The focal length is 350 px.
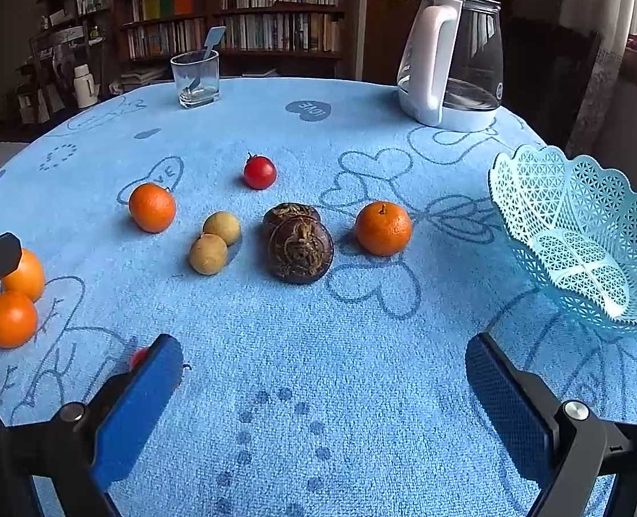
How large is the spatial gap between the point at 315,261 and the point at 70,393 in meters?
0.17

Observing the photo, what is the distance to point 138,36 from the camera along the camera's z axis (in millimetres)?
1820

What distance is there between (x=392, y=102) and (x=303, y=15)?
1.51 metres

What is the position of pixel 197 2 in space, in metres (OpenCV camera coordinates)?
(-0.731, -1.514, 1.594)

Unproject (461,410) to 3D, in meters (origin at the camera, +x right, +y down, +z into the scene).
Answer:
(0.073, 0.080, 0.160)

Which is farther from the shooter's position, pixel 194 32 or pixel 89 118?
pixel 194 32

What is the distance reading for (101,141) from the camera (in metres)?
0.37

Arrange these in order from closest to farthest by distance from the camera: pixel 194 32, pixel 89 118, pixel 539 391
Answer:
1. pixel 539 391
2. pixel 89 118
3. pixel 194 32

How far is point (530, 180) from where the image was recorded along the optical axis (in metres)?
0.27

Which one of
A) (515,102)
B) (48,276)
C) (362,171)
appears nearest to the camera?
(48,276)

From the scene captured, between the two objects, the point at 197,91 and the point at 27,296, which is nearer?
the point at 27,296

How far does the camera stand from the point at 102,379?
16.2cm

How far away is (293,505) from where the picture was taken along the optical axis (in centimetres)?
12.4

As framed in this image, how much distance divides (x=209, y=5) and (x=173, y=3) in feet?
1.07

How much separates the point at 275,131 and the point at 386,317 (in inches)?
10.62

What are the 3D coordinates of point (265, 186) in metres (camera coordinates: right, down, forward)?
(-0.046, -0.063, 0.300)

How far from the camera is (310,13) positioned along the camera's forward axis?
152.7 cm

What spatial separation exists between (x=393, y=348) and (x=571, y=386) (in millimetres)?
116

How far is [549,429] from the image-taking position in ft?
0.19

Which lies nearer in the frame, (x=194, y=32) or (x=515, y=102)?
(x=515, y=102)

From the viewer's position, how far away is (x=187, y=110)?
438 millimetres

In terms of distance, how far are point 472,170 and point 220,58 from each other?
6.617 feet

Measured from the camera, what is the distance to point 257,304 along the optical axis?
0.21 meters
